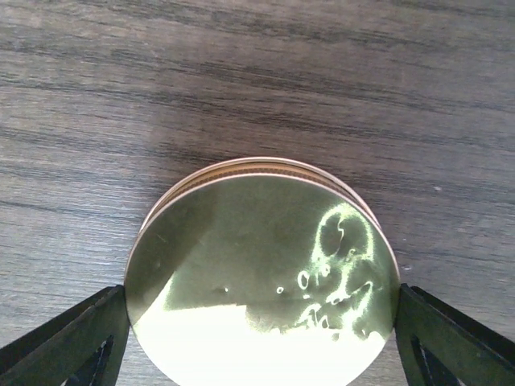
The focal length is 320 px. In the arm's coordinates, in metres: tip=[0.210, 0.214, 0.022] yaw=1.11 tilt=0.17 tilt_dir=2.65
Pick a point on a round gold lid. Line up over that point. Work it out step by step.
Round gold lid: pixel (261, 275)
Spot straight below the gripper: (261, 306)
Gap right in the image ~ 0.000 m
Gap up in the image ~ 0.013 m
Image right, in the arm's axes = (cos(yaw), sin(yaw)) = (cos(1.11), sin(1.11)) = (0.445, 0.896)
Image up, in the arm's axes = (-sin(yaw), cos(yaw)) = (-0.896, 0.445)
Move = gap right * image right + gap up * image up = 0.000 * (0.445, 0.896) + 0.013 * (-0.896, 0.445) = (-0.012, 0.006) m
Target = tip + move = (0.210, 0.214) + (-0.012, 0.006) = (0.198, 0.220) m
Distance to move = sqrt((-0.012)**2 + 0.006**2) = 0.013 m
Already lined up (within 0.02 m)? 0.013 < 0.02, so yes
